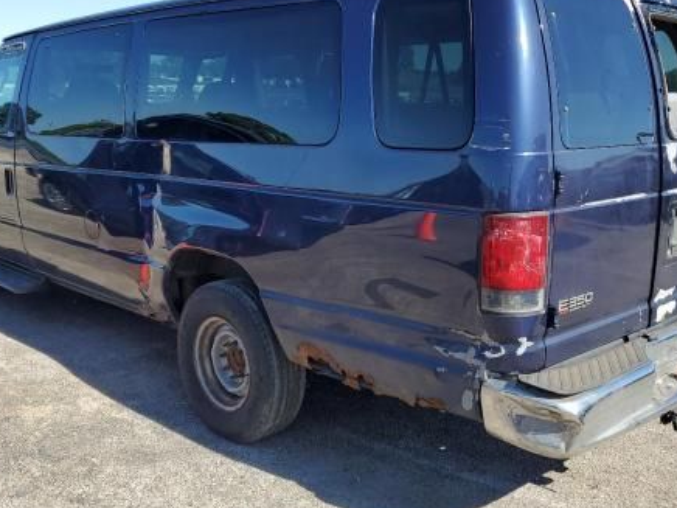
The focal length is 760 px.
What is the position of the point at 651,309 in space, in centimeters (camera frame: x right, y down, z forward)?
(137, 25, 336)

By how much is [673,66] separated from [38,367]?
13.4 feet

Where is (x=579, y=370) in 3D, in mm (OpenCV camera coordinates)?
(917, 442, 2904)

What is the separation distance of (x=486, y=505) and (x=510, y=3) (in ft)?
6.71

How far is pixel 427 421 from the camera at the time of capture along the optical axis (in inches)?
162

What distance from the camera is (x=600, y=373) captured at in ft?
9.56

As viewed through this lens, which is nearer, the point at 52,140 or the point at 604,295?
the point at 604,295

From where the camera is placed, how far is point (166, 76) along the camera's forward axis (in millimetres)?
3985

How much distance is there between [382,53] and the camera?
3002 millimetres

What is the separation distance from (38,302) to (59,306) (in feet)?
0.89

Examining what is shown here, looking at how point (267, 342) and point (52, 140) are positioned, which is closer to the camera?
point (267, 342)

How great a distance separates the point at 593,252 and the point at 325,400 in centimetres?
197

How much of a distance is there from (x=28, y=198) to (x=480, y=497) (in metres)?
3.61

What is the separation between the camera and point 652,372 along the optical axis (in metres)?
3.02

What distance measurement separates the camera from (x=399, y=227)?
9.41ft

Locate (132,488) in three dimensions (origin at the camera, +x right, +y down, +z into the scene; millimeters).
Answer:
(-919, 1047, 3378)

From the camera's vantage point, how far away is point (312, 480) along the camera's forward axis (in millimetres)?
3465

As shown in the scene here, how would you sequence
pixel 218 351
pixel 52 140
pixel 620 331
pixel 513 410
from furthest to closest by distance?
pixel 52 140
pixel 218 351
pixel 620 331
pixel 513 410

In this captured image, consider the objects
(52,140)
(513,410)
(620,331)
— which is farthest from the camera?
(52,140)

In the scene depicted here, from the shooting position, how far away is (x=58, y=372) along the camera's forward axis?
188 inches

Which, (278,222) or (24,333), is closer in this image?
(278,222)

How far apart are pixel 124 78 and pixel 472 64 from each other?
2.30m

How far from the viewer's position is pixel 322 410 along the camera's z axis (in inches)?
166
